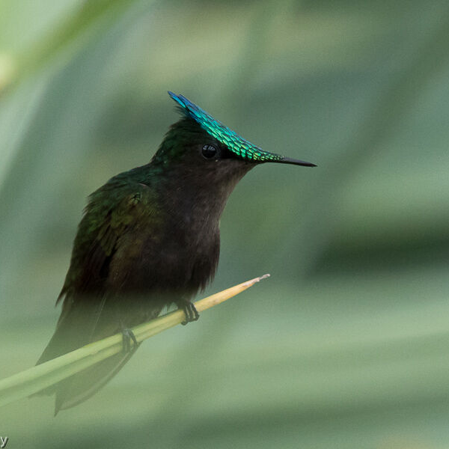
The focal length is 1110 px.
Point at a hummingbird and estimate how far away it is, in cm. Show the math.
Location: (150, 242)
Edge pixels: (55, 412), (224, 125)
Size in the image = √((224 - 55)² + (412 - 125)²) = 333 px
Real size ≈ 6.6 cm
Depth = focal length × real size / size in the image = 1110 × 6.6 / 333 = 22.0 cm
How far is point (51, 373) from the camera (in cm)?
16.0
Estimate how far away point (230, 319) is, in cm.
22.6
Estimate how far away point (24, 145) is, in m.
0.240
